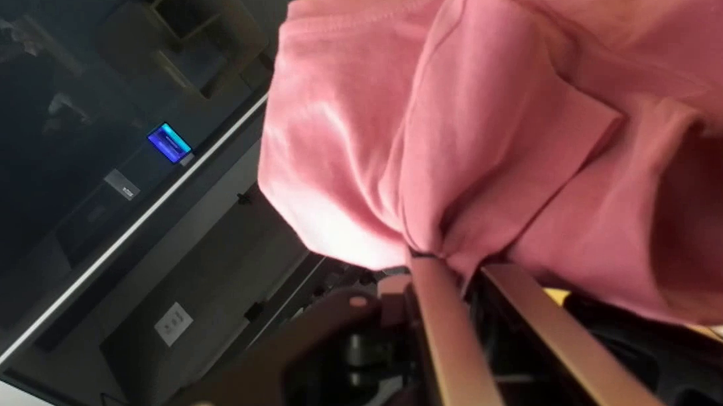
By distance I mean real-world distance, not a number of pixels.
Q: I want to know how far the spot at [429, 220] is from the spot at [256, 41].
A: 3.91 m
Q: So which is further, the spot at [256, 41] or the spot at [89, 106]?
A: the spot at [256, 41]
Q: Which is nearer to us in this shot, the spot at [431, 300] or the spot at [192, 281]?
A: the spot at [431, 300]
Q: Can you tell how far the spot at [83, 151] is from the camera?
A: 3.19 m
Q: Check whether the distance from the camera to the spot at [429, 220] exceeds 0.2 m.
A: no
